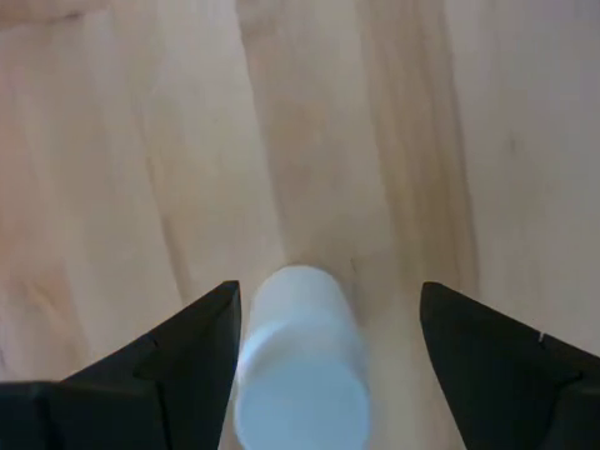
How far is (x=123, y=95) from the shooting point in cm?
17.3

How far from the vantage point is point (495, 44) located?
7.22 inches

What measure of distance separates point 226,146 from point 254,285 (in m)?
0.066

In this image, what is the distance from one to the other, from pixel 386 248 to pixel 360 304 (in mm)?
30

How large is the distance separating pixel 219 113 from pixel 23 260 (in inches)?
4.41

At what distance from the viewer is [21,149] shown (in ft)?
0.569

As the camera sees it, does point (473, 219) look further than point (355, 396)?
Yes

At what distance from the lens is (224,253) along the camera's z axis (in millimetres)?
189

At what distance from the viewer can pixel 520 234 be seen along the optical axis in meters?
0.199

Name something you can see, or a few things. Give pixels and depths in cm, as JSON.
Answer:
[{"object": "pill bottle", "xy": [303, 356], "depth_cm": 12.1}]

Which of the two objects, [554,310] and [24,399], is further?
[554,310]

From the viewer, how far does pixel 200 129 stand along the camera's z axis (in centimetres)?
17.8

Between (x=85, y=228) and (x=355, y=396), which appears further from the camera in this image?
(x=85, y=228)

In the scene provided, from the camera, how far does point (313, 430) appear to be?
0.121m

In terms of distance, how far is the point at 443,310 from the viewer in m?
0.092

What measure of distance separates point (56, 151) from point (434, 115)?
0.169 m

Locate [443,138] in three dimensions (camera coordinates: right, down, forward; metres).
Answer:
(0.066, -0.040, 0.188)

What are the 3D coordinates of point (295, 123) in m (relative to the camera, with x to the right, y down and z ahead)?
(-0.002, -0.045, 0.181)
